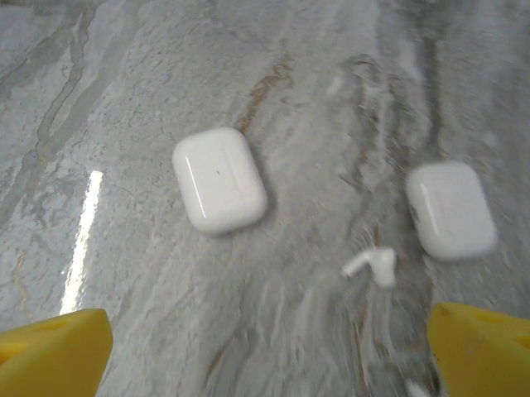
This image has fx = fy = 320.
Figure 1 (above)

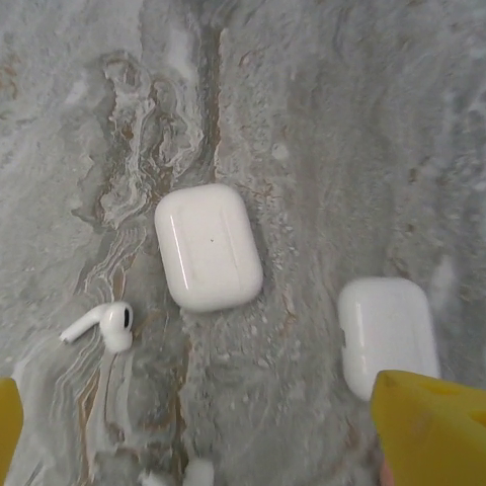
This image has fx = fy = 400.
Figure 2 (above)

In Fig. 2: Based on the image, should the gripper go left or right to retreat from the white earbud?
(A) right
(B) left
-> A
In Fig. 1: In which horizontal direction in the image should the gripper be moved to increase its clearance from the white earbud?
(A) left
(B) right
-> A
